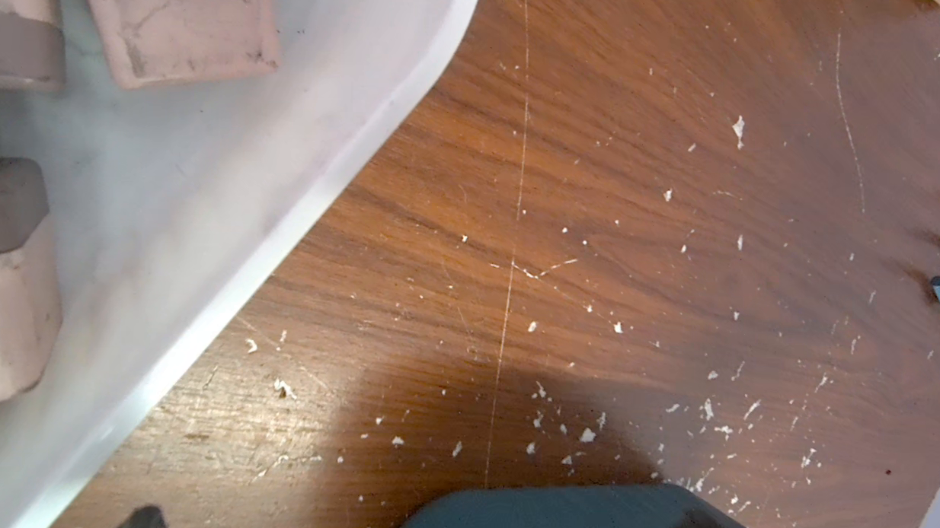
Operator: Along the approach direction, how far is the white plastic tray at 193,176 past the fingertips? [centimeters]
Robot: about 7.5 cm
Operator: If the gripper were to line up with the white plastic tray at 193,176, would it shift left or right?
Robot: left
